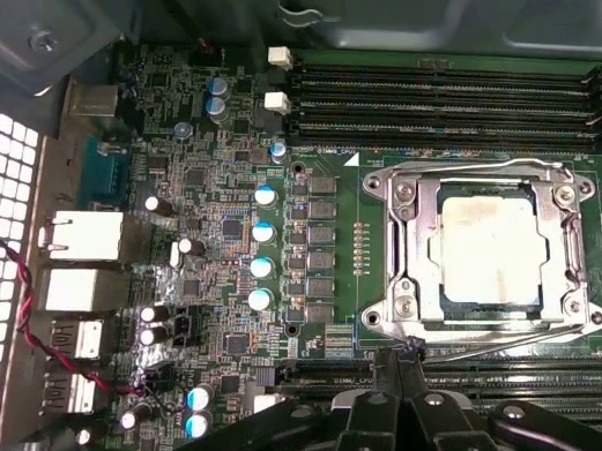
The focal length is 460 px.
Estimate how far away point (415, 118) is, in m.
0.20
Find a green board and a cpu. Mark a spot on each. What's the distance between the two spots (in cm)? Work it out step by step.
Green board: at (230, 137), depth ≈ 19.9 cm
Cpu: at (490, 252), depth ≈ 18.8 cm
Difference in the image plane ≈ 12.0 cm
Depth difference = 19.9 − 18.8 = 1.1 cm
Total distance = √(difference in the image plane² + depth difference²) = √(12.0² + 1.1²) = 12.1 cm
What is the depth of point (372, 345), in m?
0.18
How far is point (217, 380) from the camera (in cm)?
17.8
